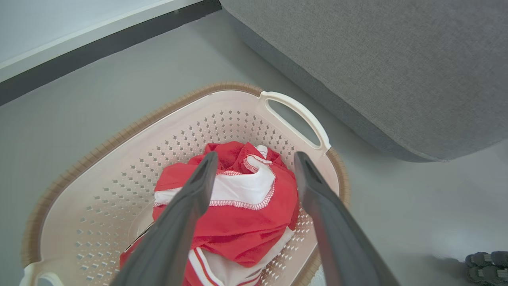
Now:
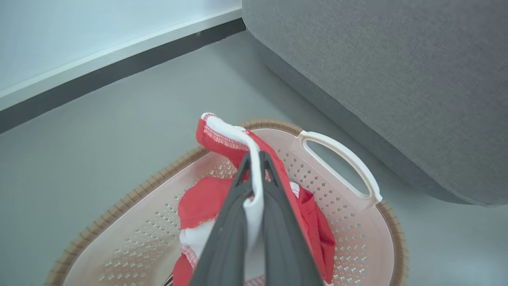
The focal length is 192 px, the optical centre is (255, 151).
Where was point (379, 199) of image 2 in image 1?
[328, 147]
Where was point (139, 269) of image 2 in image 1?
[122, 222]
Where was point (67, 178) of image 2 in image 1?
[55, 148]
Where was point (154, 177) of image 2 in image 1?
[126, 130]
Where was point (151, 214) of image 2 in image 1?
[127, 166]
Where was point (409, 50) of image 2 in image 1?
[357, 12]
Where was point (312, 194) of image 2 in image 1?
[279, 155]
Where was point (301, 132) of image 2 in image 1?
[262, 92]
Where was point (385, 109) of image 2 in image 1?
[343, 73]
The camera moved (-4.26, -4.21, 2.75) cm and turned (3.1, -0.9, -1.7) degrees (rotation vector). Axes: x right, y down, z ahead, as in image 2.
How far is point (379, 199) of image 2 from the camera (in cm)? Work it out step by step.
In image 1: (328, 147)
Lens distortion: small
Without the rotation = (328, 147) rotated by (-3.1, 0.9, 1.7) degrees = (331, 160)
Disparity in x = 331 − 379 = -48 px
Pixels from centre = 331 − 255 = 76 px
Depth = (focal length × move right − pixels from centre × move ahead) ÷ disparity = (192 × (-4.26) − 76 × 2.75) ÷ (-48) = (-817.92 − 209) ÷ (-48) = -1026.92 ÷ (-48) = 21.4 cm
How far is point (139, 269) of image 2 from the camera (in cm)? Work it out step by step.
In image 1: (122, 222)
Lens distortion: too large to triangulate
Estimated depth ≈ 22.5 cm
